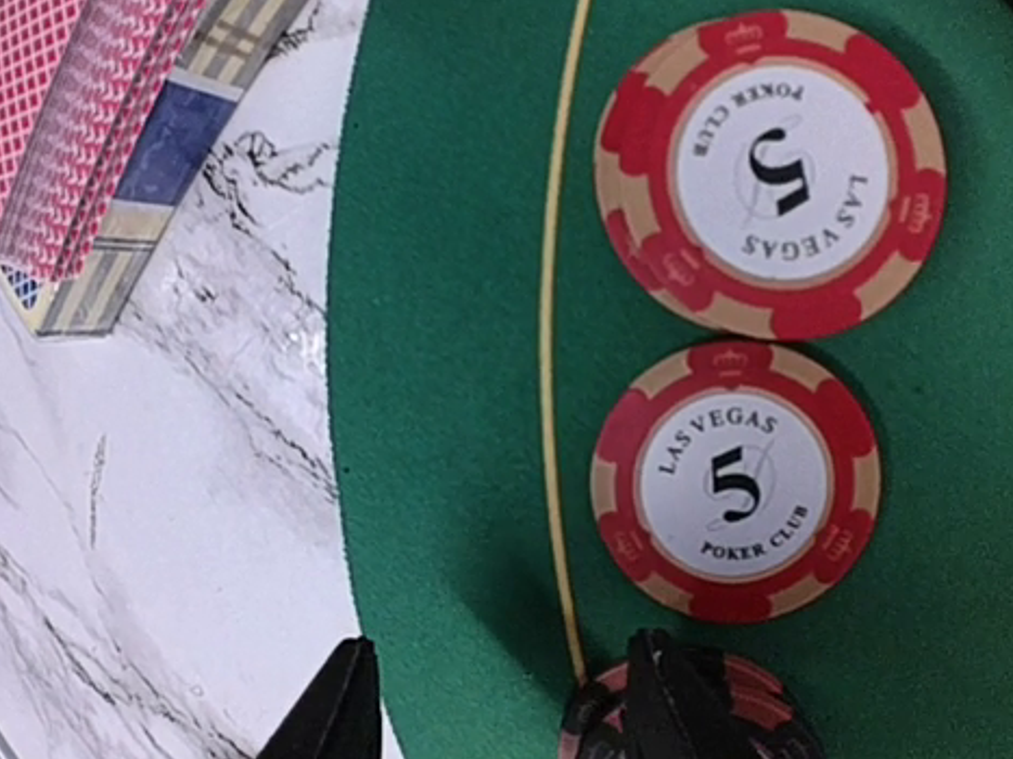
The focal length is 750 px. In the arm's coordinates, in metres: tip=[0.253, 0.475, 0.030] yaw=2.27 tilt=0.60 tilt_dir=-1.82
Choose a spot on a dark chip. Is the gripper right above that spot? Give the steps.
Dark chip: pixel (801, 747)
Spot straight below the gripper: (540, 630)
Gap right in the image ≈ 0.041 m
Gap up in the image ≈ -0.013 m
Image right, in the arm's axes = (cos(yaw), sin(yaw)) = (cos(2.27), sin(2.27)) = (-0.644, 0.765)
Image up, in the arm's axes = (-sin(yaw), cos(yaw)) = (-0.765, -0.644)
Move = gap right × image right + gap up × image up = 0.041 × (-0.644, 0.765) + (-0.013) × (-0.765, -0.644) = (-0.016, 0.040) m
Goal = tip + move = (0.253, 0.475) + (-0.016, 0.040) = (0.237, 0.515) m
Distance to move = √((-0.016)² + 0.040²) = 0.043 m
Lined up (within 0.02 m)? 0.043 ≥ 0.02, so no
